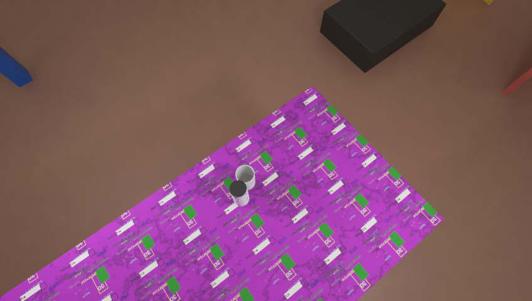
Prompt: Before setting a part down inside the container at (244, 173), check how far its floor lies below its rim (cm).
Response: 8.5

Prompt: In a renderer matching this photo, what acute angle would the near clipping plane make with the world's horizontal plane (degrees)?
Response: 23

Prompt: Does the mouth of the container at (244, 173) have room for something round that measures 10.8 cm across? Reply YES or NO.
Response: NO.

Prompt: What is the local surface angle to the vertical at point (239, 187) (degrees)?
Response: 90

